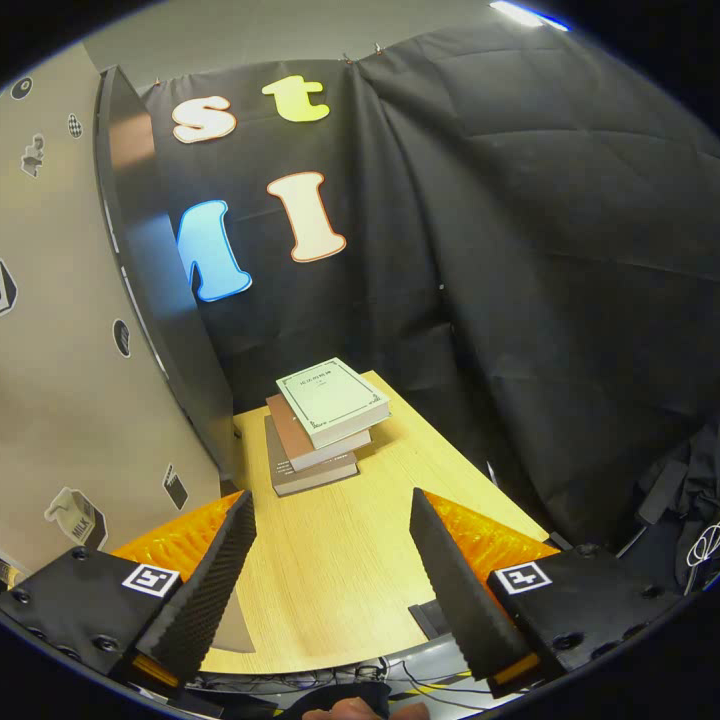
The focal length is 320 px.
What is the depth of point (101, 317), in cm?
20.5
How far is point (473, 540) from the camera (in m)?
0.089
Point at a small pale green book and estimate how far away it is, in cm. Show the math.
Pixel: (340, 403)
Opposite edges: (295, 415), (368, 383)
Size in pixels = sqrt((368 - 295)^2 + (415 - 383)^2) = 80 px
Physical size ≈ 13.1 cm
Depth = focal length * physical size / size in pixels = 320 * 13.1 / 80 = 52.4 cm
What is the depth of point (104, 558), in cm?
6.0
